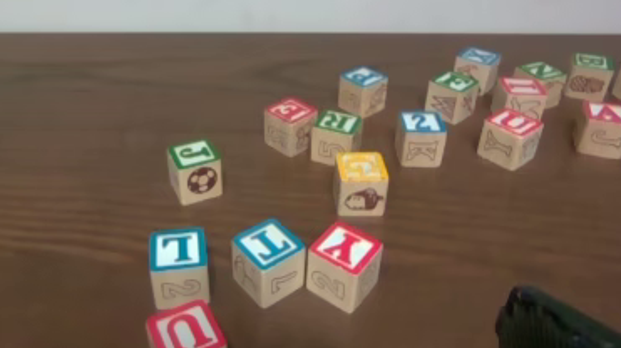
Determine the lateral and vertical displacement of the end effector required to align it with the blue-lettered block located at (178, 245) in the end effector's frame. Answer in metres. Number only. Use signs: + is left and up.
(0.029, -0.117)

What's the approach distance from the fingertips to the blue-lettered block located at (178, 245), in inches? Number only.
6.6

